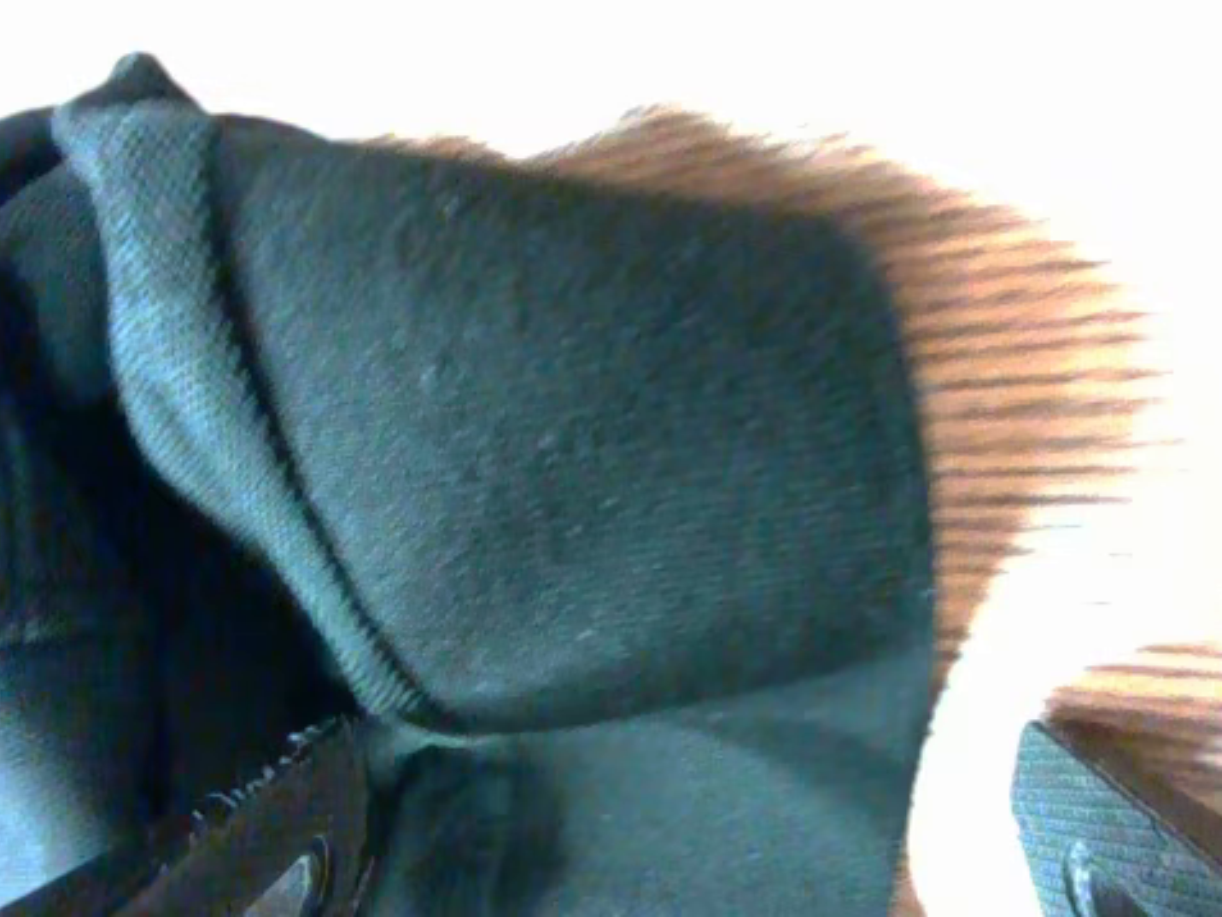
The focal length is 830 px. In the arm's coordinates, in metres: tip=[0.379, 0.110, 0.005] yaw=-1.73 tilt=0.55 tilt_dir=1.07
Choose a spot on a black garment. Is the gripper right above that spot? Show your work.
Black garment: at (411, 439)
Going straight down, the gripper lands at: (762, 707)
Gap right in the image ~ -0.019 m
Gap up in the image ~ 0.039 m
Image right, in the arm's axes = (cos(yaw), sin(yaw)) = (cos(-1.73), sin(-1.73)) = (-0.159, -0.987)
Image up, in the arm's axes = (-sin(yaw), cos(yaw)) = (0.987, -0.159)
Move = gap right * image right + gap up * image up = -0.019 * (-0.159, -0.987) + 0.039 * (0.987, -0.159) = (0.042, 0.013) m
Goal = tip + move = (0.379, 0.110) + (0.042, 0.013) = (0.421, 0.123) m
Length of the move = sqrt(0.042**2 + 0.013**2) = 0.044 m
Lined up (within 0.02 m)? 0.044 >= 0.02, so no
